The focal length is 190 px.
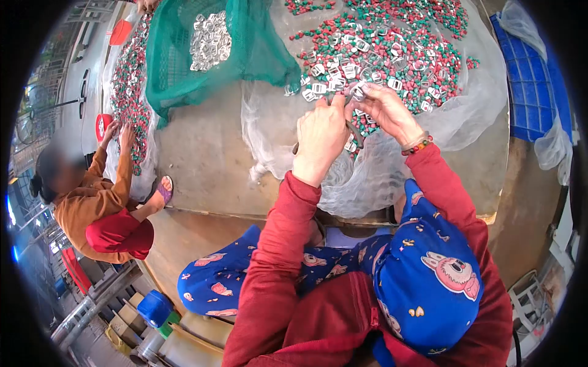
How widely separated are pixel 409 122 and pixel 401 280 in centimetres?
24.1

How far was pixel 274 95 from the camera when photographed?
500 millimetres

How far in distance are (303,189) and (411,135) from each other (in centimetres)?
20.6

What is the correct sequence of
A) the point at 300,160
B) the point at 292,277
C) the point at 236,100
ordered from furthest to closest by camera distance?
the point at 236,100 → the point at 292,277 → the point at 300,160

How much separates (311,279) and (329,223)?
0.815 feet

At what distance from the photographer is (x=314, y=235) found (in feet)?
1.798

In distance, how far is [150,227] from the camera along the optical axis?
0.698 metres

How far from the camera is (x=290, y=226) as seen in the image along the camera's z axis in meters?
0.274

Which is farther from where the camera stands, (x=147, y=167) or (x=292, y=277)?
(x=147, y=167)

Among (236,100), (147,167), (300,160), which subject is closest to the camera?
(300,160)

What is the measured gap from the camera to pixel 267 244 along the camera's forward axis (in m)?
0.282

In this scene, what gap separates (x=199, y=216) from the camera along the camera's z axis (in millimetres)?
886

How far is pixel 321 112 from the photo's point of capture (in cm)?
25.5

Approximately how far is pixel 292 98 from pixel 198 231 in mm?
871

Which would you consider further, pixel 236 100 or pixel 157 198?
pixel 157 198

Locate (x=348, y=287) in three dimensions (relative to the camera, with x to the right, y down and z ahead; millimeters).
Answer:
(72, 143, 234)

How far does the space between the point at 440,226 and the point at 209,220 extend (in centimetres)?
95.8

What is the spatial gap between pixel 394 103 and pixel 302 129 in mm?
162

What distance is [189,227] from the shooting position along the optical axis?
3.086 ft

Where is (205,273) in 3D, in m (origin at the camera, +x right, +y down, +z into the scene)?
(-0.168, 0.156, 0.285)

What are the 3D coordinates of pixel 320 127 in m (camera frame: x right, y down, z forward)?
(0.031, -0.084, 0.254)

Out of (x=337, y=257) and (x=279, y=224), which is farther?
(x=337, y=257)

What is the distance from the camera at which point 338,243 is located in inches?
22.44
